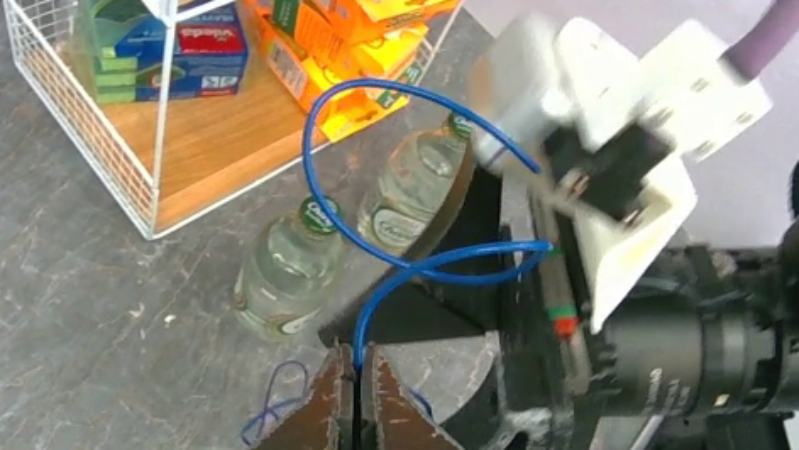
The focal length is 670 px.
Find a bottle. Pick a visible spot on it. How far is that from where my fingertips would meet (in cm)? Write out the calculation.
Where the fingertips would meet: pixel (357, 364), depth ≈ 14.9 cm
Bottle: pixel (295, 257), depth ≈ 42.1 cm
Ahead = object depth − fingertip depth = 42.1 − 14.9 = 27.2 cm
Right of the fingertips ≈ -4.3 cm
Down from the fingertips ≈ -3.2 cm
Total distance = √(ahead² + right² + down²) = √(27.2² + (-4.3)² + (-3.2)²) = 27.7 cm
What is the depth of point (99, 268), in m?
0.510
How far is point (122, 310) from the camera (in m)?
0.504
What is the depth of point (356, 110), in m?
0.623
